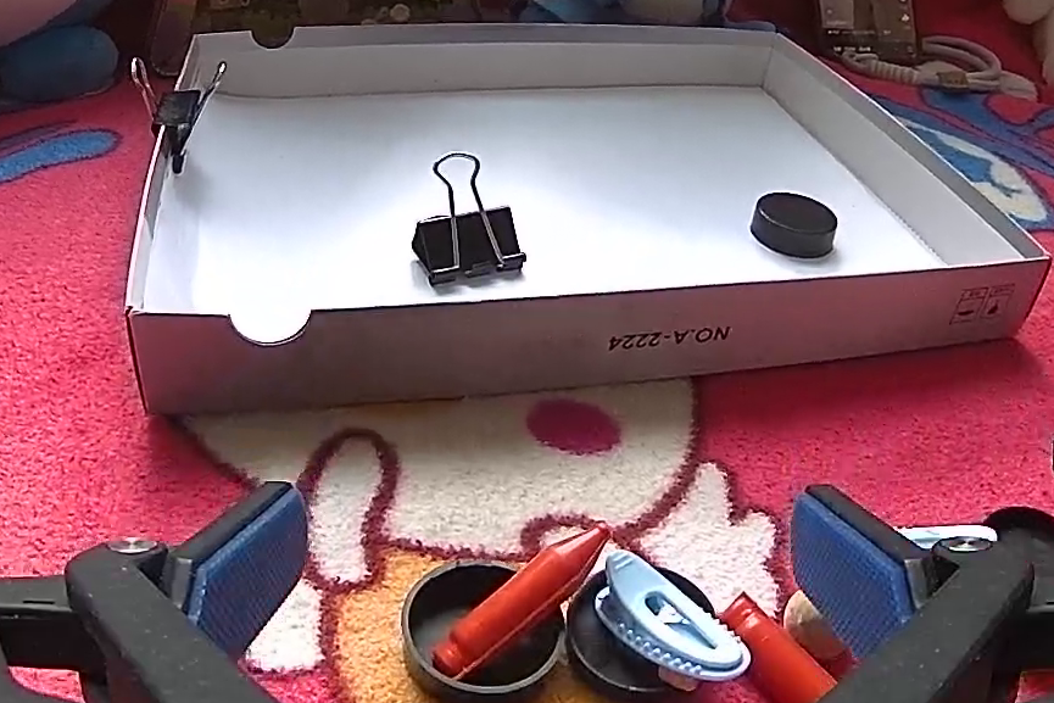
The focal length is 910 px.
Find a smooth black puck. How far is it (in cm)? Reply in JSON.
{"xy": [795, 226], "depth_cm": 33.3}
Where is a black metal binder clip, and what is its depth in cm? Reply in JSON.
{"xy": [469, 240], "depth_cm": 29.9}
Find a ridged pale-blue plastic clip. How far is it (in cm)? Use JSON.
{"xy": [670, 618], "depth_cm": 18.0}
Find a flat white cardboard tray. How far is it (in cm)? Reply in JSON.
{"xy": [585, 344], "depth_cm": 25.0}
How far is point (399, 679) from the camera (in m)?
0.174
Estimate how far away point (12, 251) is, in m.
0.282
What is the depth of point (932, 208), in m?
0.354
